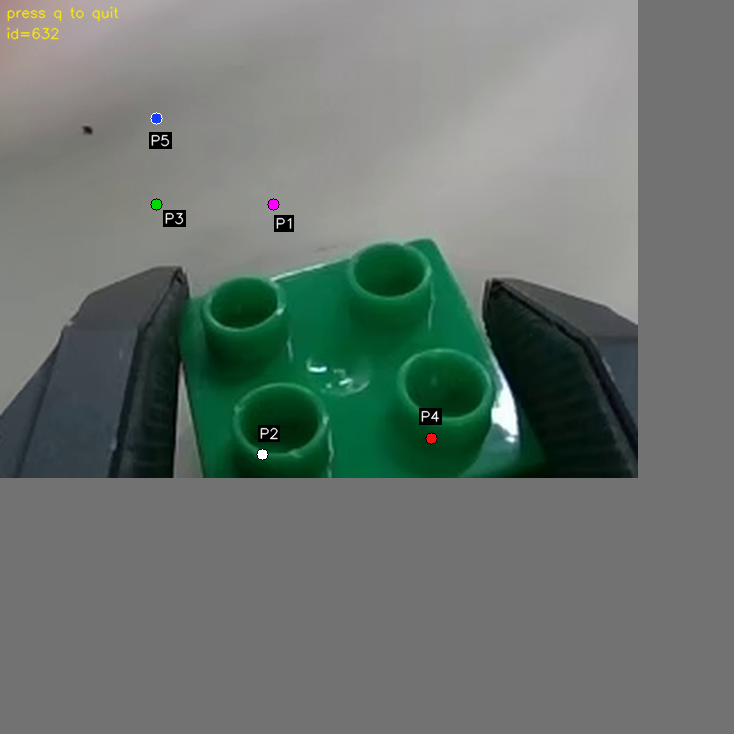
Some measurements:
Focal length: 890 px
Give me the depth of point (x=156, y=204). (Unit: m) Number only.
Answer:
0.144
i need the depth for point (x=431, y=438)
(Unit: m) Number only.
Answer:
0.083
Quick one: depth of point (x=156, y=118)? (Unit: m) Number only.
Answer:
0.162
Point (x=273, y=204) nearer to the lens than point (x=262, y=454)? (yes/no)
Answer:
no
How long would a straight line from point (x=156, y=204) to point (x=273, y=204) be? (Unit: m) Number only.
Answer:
0.019
